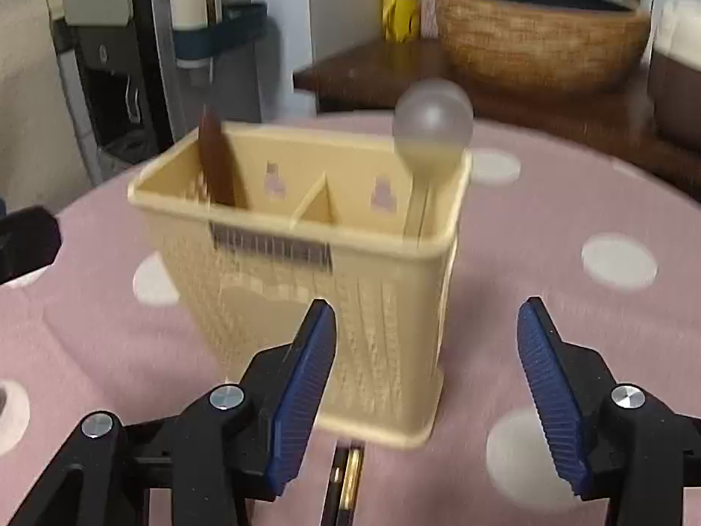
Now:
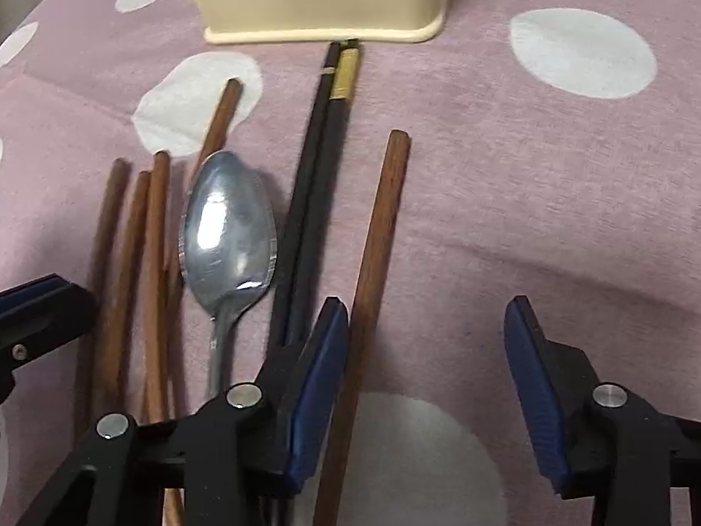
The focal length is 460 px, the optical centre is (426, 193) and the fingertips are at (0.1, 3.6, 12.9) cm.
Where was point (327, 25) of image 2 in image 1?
[335, 418]
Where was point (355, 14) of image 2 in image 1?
[360, 415]
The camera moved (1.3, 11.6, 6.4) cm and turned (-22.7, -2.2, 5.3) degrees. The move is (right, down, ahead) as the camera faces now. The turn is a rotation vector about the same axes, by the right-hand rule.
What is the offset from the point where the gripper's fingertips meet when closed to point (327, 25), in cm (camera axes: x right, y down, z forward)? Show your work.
In image 1: (335, 418)
Lens distortion: too large to triangulate
Depth ~ 21.0 cm
Right of the camera ~ -4.9 cm
Down from the camera ~ -8.2 cm
From the fingertips = (right, down, depth) - fingertips = (-4.9, -8.2, 21.0) - (0.1, 3.6, 12.9) = (-5.0, -11.8, 8.1) cm
Between the fingers? no
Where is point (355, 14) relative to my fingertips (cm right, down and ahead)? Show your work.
In image 1: (360, 415)
Lens distortion: too large to triangulate
Depth ~ 20.2 cm
Right of the camera ~ -3.3 cm
Down from the camera ~ -8.4 cm
From the fingertips = (right, down, depth) - fingertips = (-3.3, -8.4, 20.2) - (0.1, 3.6, 12.9) = (-3.4, -12.0, 7.3) cm
Between the fingers? no
